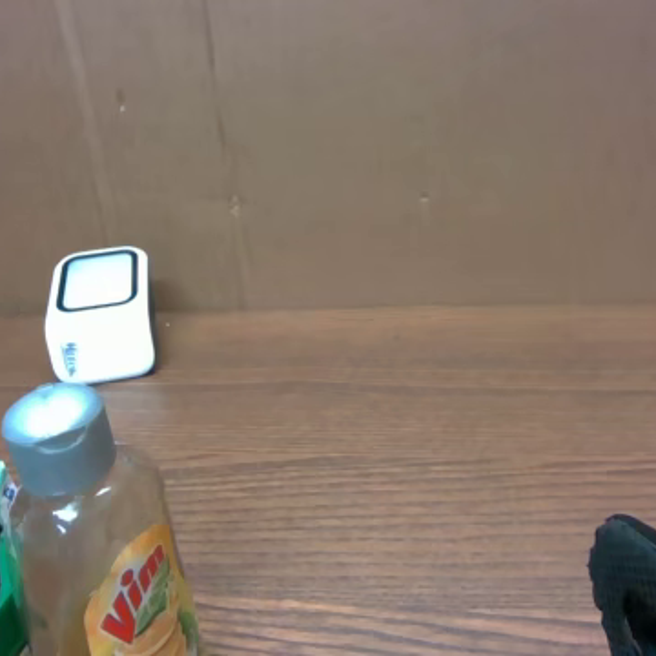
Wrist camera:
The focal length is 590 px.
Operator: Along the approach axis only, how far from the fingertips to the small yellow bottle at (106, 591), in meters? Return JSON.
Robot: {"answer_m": 0.069}
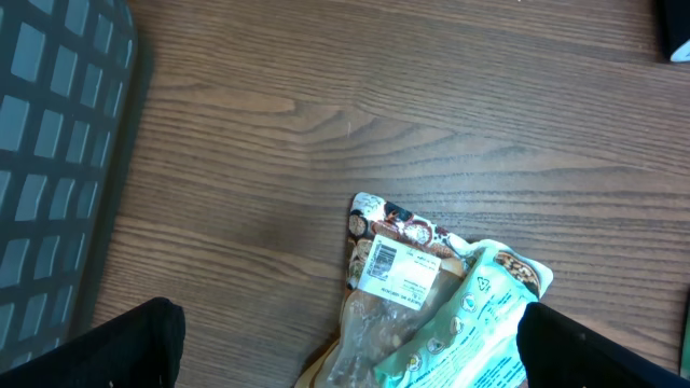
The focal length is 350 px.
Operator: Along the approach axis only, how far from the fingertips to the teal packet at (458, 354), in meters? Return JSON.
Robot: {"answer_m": 0.083}
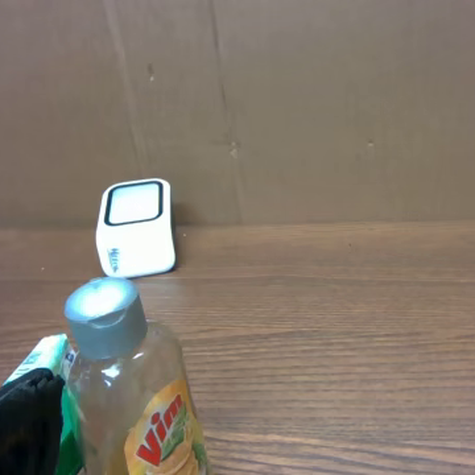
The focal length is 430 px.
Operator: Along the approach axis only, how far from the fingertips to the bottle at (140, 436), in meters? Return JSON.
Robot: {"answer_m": 0.068}
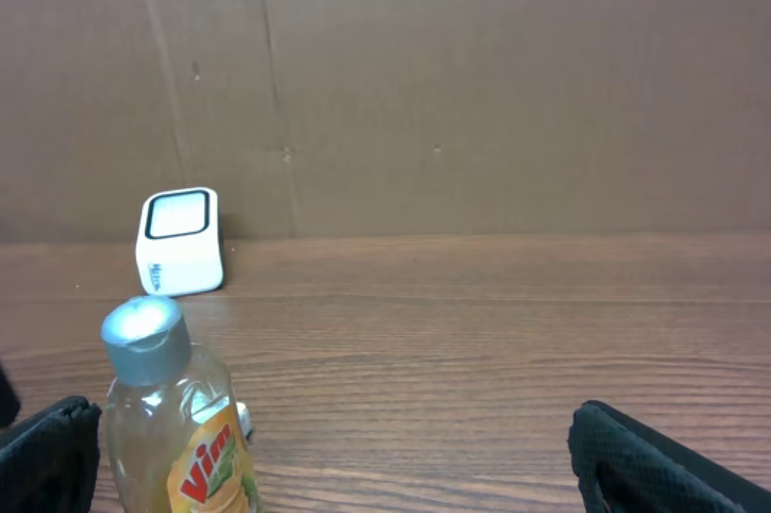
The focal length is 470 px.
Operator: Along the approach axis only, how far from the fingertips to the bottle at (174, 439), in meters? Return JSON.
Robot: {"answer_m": 0.069}
